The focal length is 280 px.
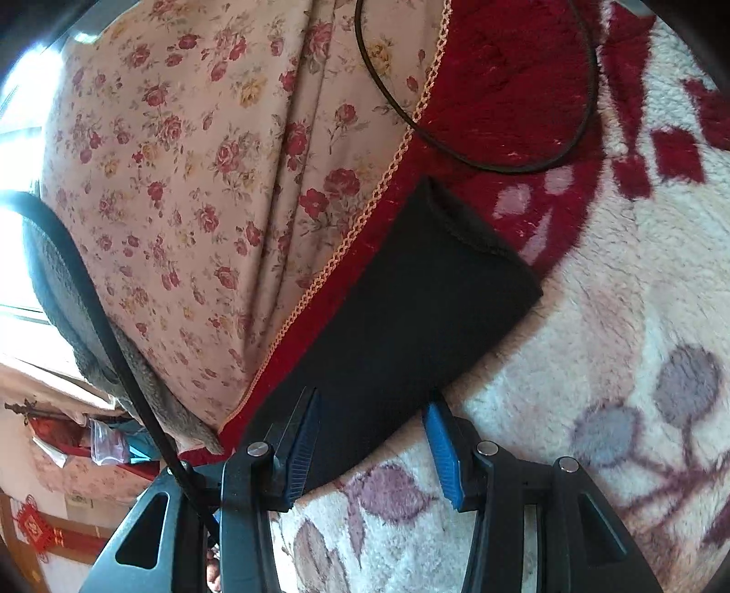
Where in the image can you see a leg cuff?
(456, 237)

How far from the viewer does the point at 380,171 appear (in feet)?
0.566

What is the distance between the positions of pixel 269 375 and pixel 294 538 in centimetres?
18.7

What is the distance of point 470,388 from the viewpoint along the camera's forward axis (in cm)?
10.1

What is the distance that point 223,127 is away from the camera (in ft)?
0.525

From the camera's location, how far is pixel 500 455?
0.226 ft

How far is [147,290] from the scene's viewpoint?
0.306 m

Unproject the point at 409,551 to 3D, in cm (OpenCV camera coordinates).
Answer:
(1.9, 10.2, 9.4)

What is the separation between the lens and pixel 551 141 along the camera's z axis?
0.277 feet

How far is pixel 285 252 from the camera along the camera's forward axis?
0.219m

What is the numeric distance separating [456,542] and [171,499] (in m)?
0.098

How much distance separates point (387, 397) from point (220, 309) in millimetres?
229

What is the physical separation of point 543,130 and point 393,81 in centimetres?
9.7

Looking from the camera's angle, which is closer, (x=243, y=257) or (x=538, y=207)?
(x=538, y=207)

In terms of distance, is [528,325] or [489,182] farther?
[489,182]

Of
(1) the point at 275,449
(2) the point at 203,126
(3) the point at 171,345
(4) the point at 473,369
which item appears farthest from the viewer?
(3) the point at 171,345

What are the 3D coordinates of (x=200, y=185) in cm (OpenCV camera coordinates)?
(-14.8, -12.3, 19.6)

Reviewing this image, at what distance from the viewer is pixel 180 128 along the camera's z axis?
17.2 cm
